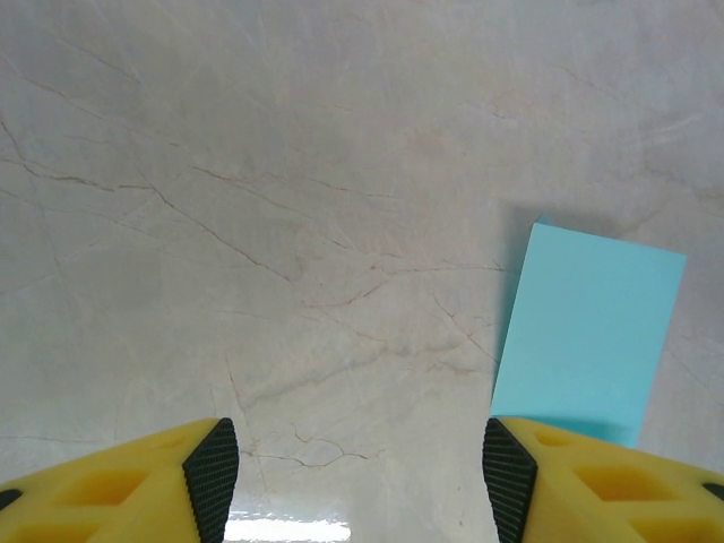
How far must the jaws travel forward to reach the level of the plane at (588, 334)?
12.4 centimetres
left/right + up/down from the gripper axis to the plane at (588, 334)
Right 12.1 centimetres and down 5.7 centimetres
